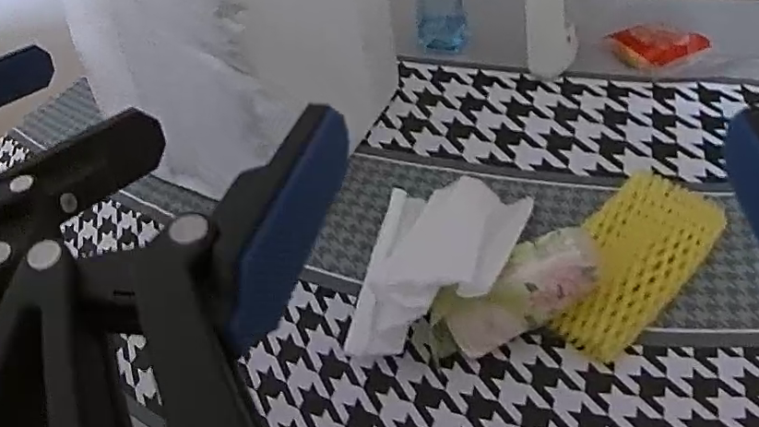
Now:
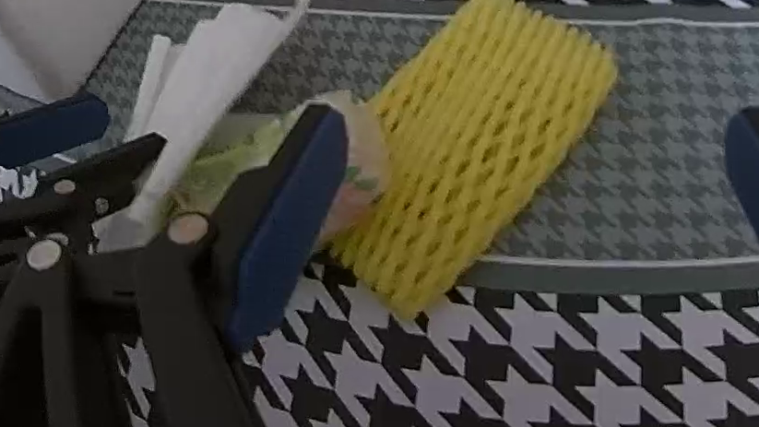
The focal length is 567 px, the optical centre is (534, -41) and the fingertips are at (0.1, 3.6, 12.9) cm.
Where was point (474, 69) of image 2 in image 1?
[639, 219]
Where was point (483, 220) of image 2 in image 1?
[652, 305]
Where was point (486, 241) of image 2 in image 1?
[651, 318]
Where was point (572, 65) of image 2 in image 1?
[701, 217]
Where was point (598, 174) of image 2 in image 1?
[713, 282]
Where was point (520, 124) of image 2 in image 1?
[672, 250]
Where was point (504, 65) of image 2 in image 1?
[659, 217]
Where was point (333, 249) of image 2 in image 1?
[552, 324]
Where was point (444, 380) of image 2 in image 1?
[625, 398]
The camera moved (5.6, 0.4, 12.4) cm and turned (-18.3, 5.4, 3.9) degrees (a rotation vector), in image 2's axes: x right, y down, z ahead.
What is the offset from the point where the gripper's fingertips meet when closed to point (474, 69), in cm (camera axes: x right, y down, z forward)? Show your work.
Match in image 1: (639, 219)
Lens distortion: too large to triangulate
Depth ≈ 19.3 cm
Right of the camera = (x − centre x) × depth / focal length = (474 − 534) × 19.3 / 567 = -2.0 cm
Down from the camera = (y − centre y) × depth / focal length = (69 − (-41)) × 19.3 / 567 = 3.7 cm
Offset = (right, down, depth) − fingertips = (-2.0, 3.7, 19.3) − (0.1, 3.6, 12.9) = (-2.1, 0.1, 6.4) cm
Is that point where the fingertips would close? no
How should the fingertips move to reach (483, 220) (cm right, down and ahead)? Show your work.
Match in image 1: (652, 305)
Lens distortion: too large to triangulate
Depth ≈ 15.4 cm
Right of the camera ≈ -1.5 cm
Down from the camera ≈ 7.7 cm
Offset = (right, down, depth) − fingertips = (-1.5, 7.7, 15.4) − (0.1, 3.6, 12.9) = (-1.6, 4.1, 2.5) cm
Is that point where the fingertips would close? no
